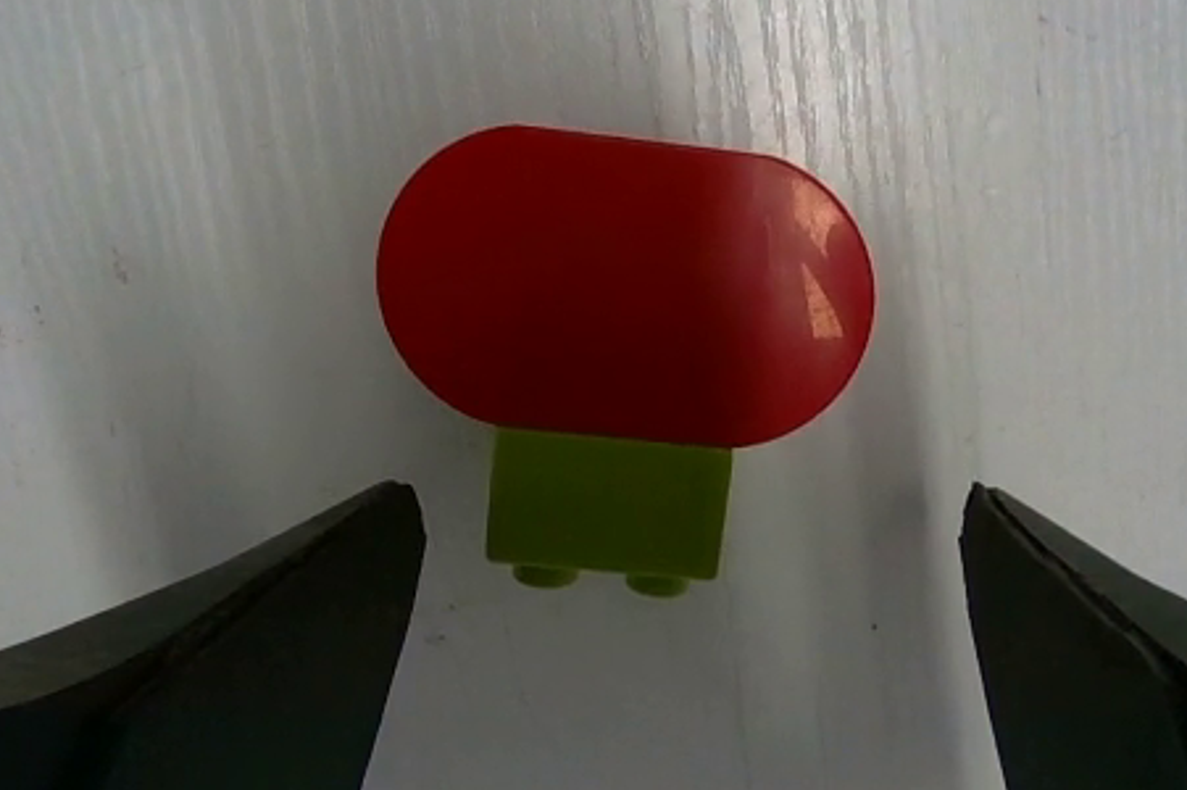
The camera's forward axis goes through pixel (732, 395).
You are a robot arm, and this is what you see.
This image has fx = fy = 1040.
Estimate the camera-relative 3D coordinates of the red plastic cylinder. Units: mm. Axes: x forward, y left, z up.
(131, 13, 14)
